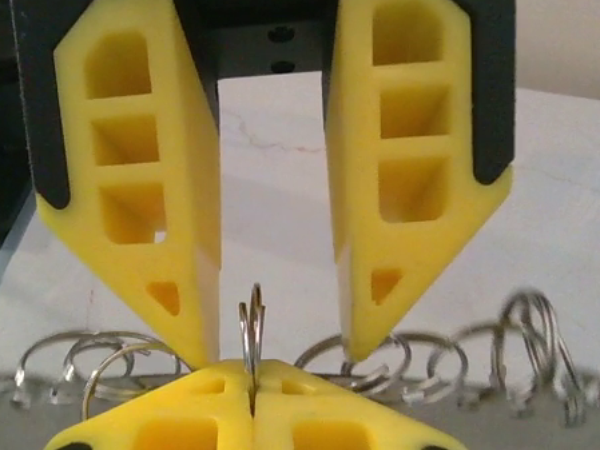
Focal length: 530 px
What is the true 3D distance from the spot at 229,95 to the spot at 429,299 (millimeters)? Number only.
277
Measure the spot at 237,381 to the spot at 529,36, straight line. Report lengths in millimeters. Number only.
735
Give the depth of the spot at 92,319 relative to the camera. Report lengths in millimeters. Number only.
288
The spot at 409,437 nearer to the lens than the spot at 543,118?
Yes
How far back from the lens is the spot at 529,36 (millimeters)? Number only.
694
